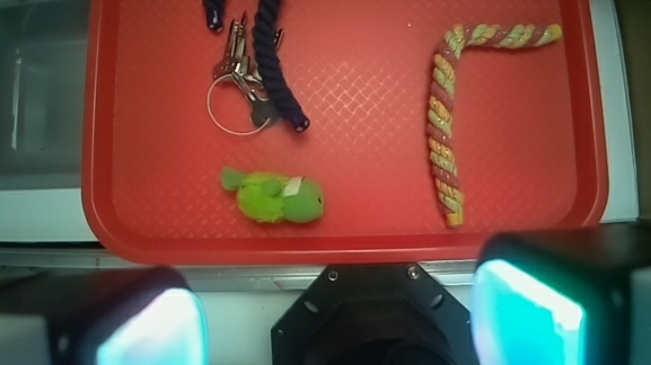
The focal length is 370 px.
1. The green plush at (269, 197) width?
1.3 in.
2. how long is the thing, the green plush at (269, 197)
2.3 in.
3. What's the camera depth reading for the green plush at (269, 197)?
9.8 in.
